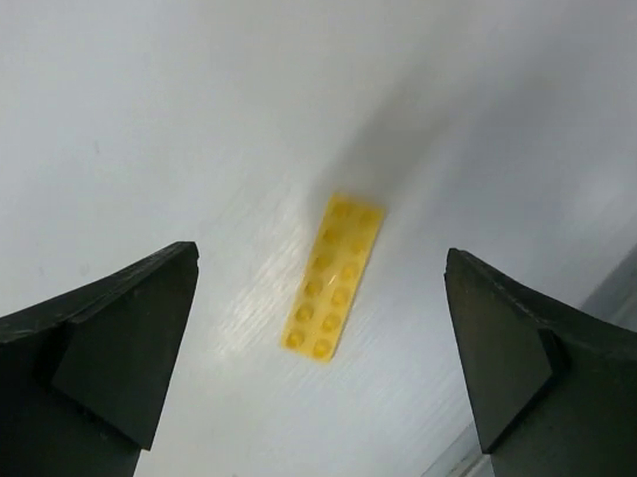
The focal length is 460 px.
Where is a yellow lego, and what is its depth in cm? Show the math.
Position in the image: (349, 230)
Edges: (304, 354), (359, 201)
Size in the image = √((359 - 304)² + (354 - 201)²) = 163 px
True size ≈ 9.3 cm
Distance from the camera = focal length · true size / size in the image = 460 · 9.3 / 163 = 26.2 cm
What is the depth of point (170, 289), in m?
0.13
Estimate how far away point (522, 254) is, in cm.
24.9
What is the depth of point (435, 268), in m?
0.26
